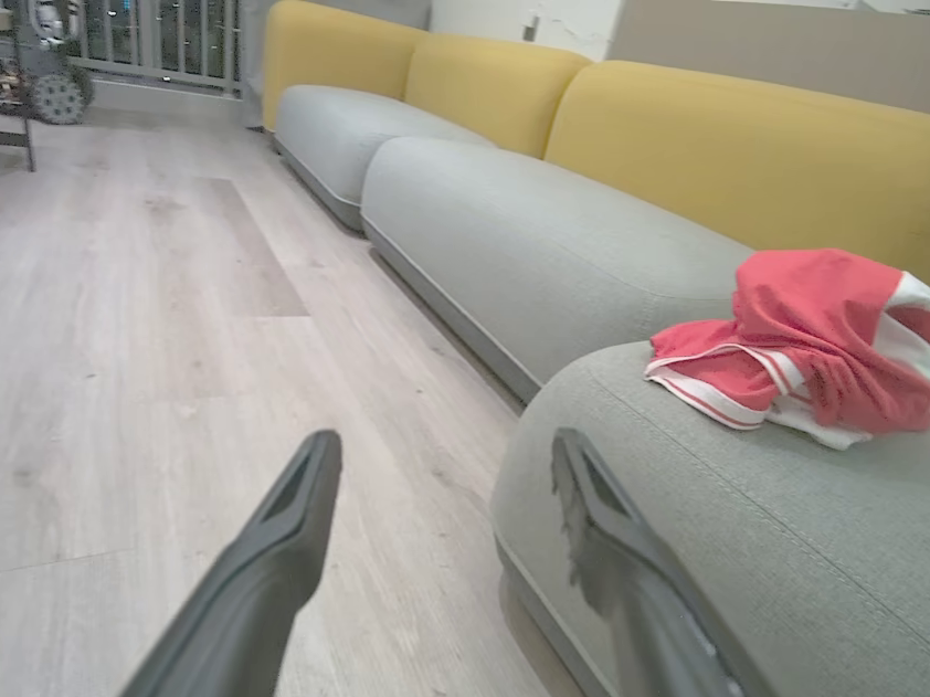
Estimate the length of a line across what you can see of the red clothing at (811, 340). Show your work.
Actual size ≈ 14.4 cm
Endpoints: (794, 428), (829, 250)
Apparent size = √((829 − 794)² + (428 − 250)²) = 181 px
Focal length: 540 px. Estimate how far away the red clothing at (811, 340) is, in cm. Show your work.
Depth = focal length × actual size ÷ apparent size = 540 × 14.4 ÷ 181 = 43.0 cm
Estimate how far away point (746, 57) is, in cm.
150.0
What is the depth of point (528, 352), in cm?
97.3
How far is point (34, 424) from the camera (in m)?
0.784
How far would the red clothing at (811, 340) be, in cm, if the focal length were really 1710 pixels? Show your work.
Depth = focal length × actual size ÷ apparent size = 1710 × 14.4 ÷ 181 = 136.0 cm
